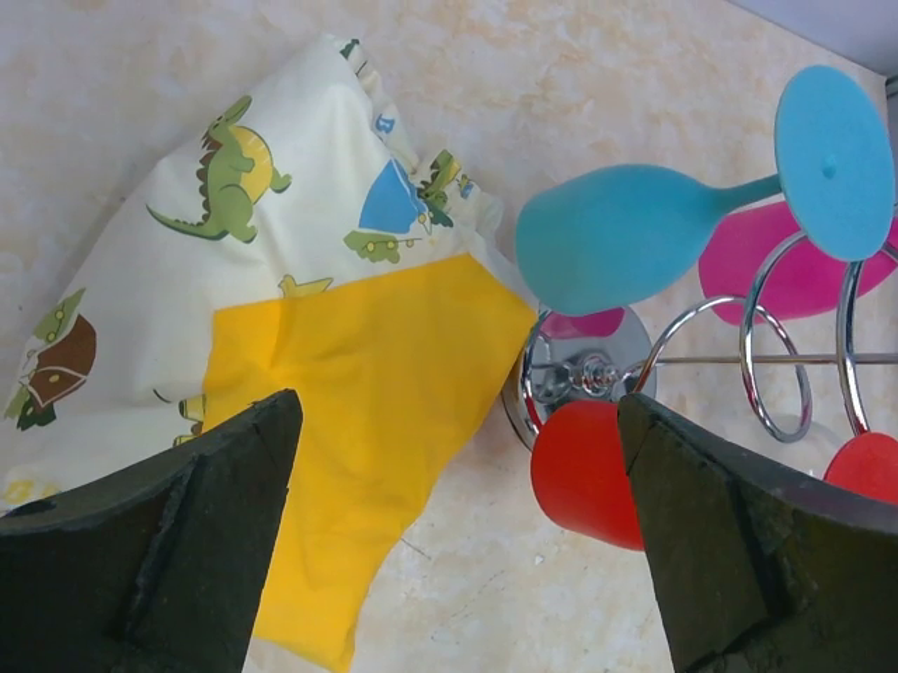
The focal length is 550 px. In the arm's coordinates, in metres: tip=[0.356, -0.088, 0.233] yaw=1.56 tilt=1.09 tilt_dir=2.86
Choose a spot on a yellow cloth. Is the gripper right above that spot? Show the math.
Yellow cloth: pixel (397, 361)
Going straight down, the gripper lands at: (322, 415)
Error right in the image ≈ 0.043 m
Error up in the image ≈ 0.031 m
Image right, in the arm's axes = (cos(yaw), sin(yaw)) = (cos(1.56), sin(1.56)) = (0.011, 1.000)
Image up, in the arm's axes = (-sin(yaw), cos(yaw)) = (-1.000, 0.011)
Move = error right × image right + error up × image up = 0.043 × (0.011, 1.000) + 0.031 × (-1.000, 0.011) = (-0.031, 0.043) m
New position = tip + move = (0.356, -0.088) + (-0.031, 0.043) = (0.325, -0.045) m
Length of the move = √((-0.031)² + 0.043²) = 0.053 m
Lined up (within 0.02 m)? 0.053 ≥ 0.02, so no
